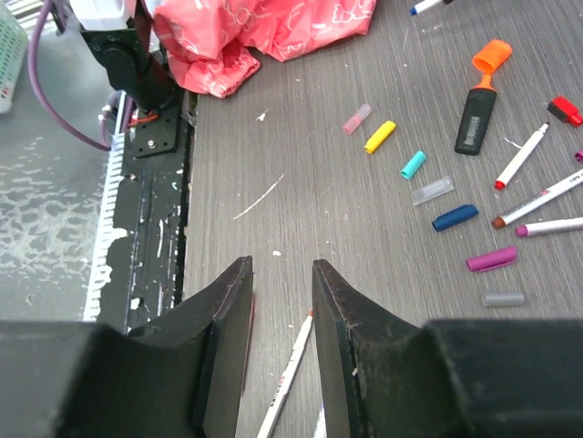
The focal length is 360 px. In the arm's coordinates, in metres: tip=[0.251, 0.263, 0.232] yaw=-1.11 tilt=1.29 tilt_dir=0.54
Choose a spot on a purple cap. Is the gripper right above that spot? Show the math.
Purple cap: at (503, 257)
Where the gripper would land: (340, 328)
Offset right in the picture ≈ 0.151 m
Offset up in the picture ≈ 0.054 m
Picture right, in the arm's axes = (cos(yaw), sin(yaw)) = (cos(-1.11), sin(-1.11)) = (0.445, -0.896)
Picture up, in the arm's axes = (-sin(yaw), cos(yaw)) = (0.896, 0.445)
Move = offset right × picture right + offset up × picture up = 0.151 × (0.445, -0.896) + 0.054 × (0.896, 0.445) = (0.116, -0.111) m
Target = tip + move = (0.251, 0.263) + (0.116, -0.111) = (0.367, 0.152) m
Distance to move = √(0.116² + (-0.111)²) = 0.161 m
Lined up (within 0.02 m)? 0.161 ≥ 0.02, so no
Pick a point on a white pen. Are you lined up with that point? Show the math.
White pen: at (516, 161)
Where the gripper would land: (340, 328)
Offset right in the picture ≈ 0.183 m
Offset up in the picture ≈ 0.149 m
Picture right, in the arm's axes = (cos(yaw), sin(yaw)) = (cos(-1.11), sin(-1.11)) = (0.445, -0.896)
Picture up, in the arm's axes = (-sin(yaw), cos(yaw)) = (0.896, 0.445)
Move = offset right × picture right + offset up × picture up = 0.183 × (0.445, -0.896) + 0.149 × (0.896, 0.445) = (0.215, -0.098) m
Target = tip + move = (0.251, 0.263) + (0.215, -0.098) = (0.466, 0.165) m
Distance to move = √(0.215² + (-0.098)²) = 0.236 m
Lined up (within 0.02 m)? 0.236 ≥ 0.02, so no
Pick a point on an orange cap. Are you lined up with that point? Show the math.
Orange cap: at (496, 50)
Where the gripper would land: (340, 328)
Offset right in the picture ≈ 0.191 m
Offset up in the picture ≈ 0.284 m
Picture right, in the arm's axes = (cos(yaw), sin(yaw)) = (cos(-1.11), sin(-1.11)) = (0.445, -0.896)
Picture up, in the arm's axes = (-sin(yaw), cos(yaw)) = (0.896, 0.445)
Move = offset right × picture right + offset up × picture up = 0.191 × (0.445, -0.896) + 0.284 × (0.896, 0.445) = (0.339, -0.045) m
Target = tip + move = (0.251, 0.263) + (0.339, -0.045) = (0.590, 0.218) m
Distance to move = √(0.339² + (-0.045)²) = 0.342 m
Lined up (within 0.02 m)? 0.342 ≥ 0.02, so no
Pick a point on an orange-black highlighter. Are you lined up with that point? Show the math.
Orange-black highlighter: at (480, 100)
Where the gripper would land: (340, 328)
Offset right in the picture ≈ 0.162 m
Offset up in the picture ≈ 0.221 m
Picture right, in the arm's axes = (cos(yaw), sin(yaw)) = (cos(-1.11), sin(-1.11)) = (0.445, -0.896)
Picture up, in the arm's axes = (-sin(yaw), cos(yaw)) = (0.896, 0.445)
Move = offset right × picture right + offset up × picture up = 0.162 × (0.445, -0.896) + 0.221 × (0.896, 0.445) = (0.270, -0.047) m
Target = tip + move = (0.251, 0.263) + (0.270, -0.047) = (0.521, 0.216) m
Distance to move = √(0.270² + (-0.047)²) = 0.274 m
Lined up (within 0.02 m)? 0.274 ≥ 0.02, so no
